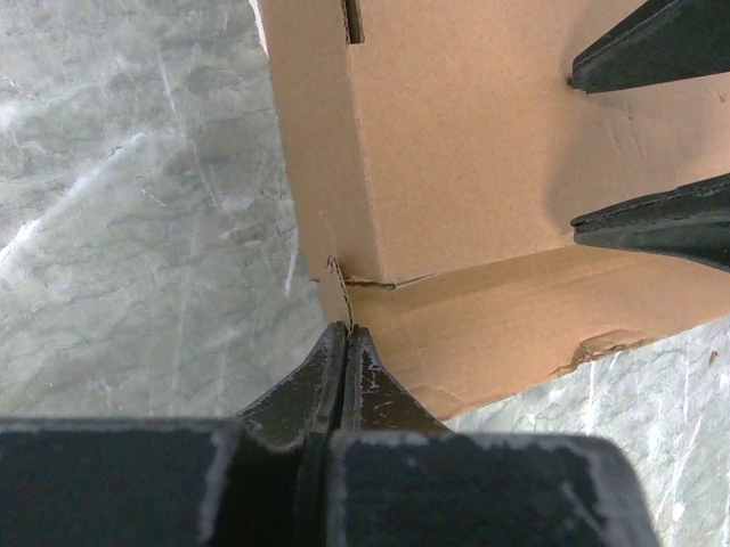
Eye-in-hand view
From where this photo was taken, how far away is the surface at <626, 332>? Round it. Say it as you would aloud.

Twenty-one centimetres.

Judging from the image, how far is the surface at <157, 359> from the surface at <376, 233>? Round it. Say it as you would aloud.

Nine centimetres.

Distance from camera: which is greater, the surface at <183, 150> or the surface at <461, 76>?

The surface at <183, 150>.

distance camera the surface at <157, 359>
Round it. Say it as you would aloud.

Sixteen centimetres.

